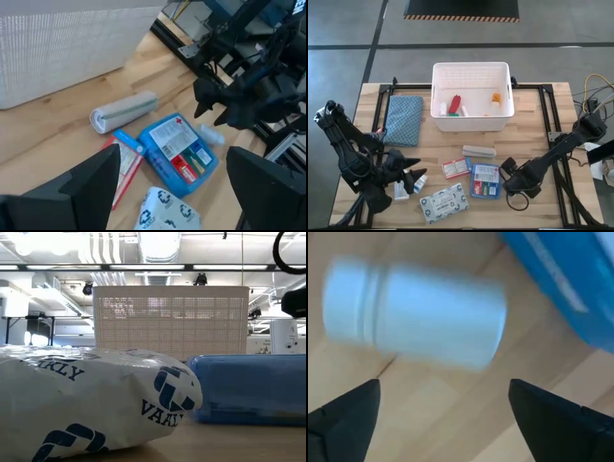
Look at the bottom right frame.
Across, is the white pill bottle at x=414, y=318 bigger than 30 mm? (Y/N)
Y
